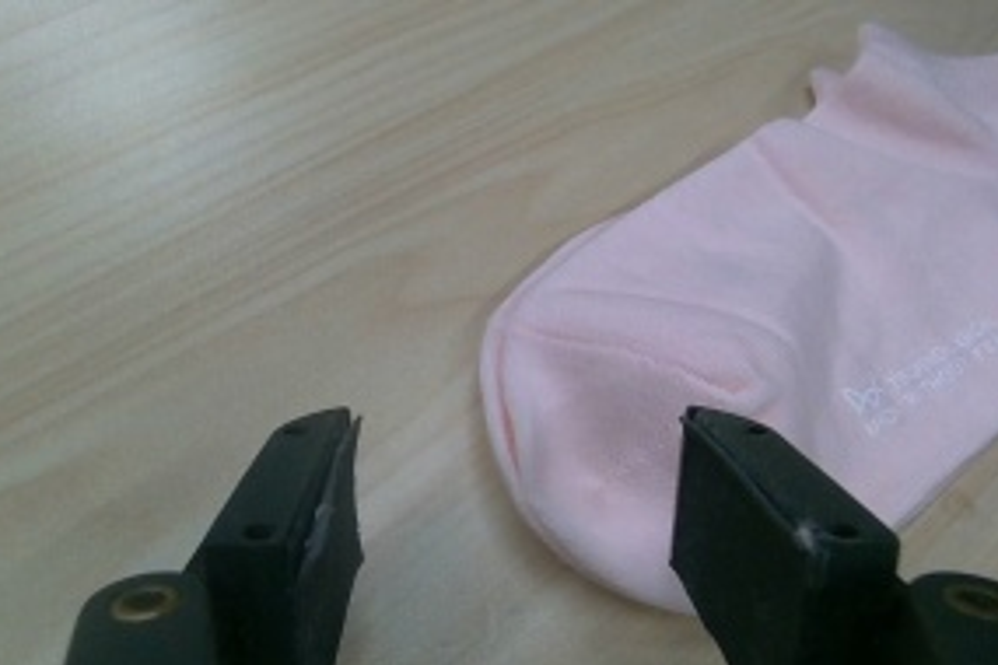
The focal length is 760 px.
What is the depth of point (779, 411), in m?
0.130
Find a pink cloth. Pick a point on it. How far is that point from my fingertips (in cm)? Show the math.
Where the fingertips would meet: at (510, 470), depth ≈ 11.4 cm
Pink cloth: at (863, 285), depth ≈ 16.1 cm
Forward = object depth − fingertip depth = 16.1 − 11.4 = 4.7 cm
Right of the fingertips ≈ 8.0 cm
Down from the fingertips ≈ -3.6 cm
Straight-line distance = √(forward² + right² + down²) = √(4.7² + 8.0² + (-3.6)²) = 10.0 cm
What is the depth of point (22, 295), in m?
0.148
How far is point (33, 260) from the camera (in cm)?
15.2
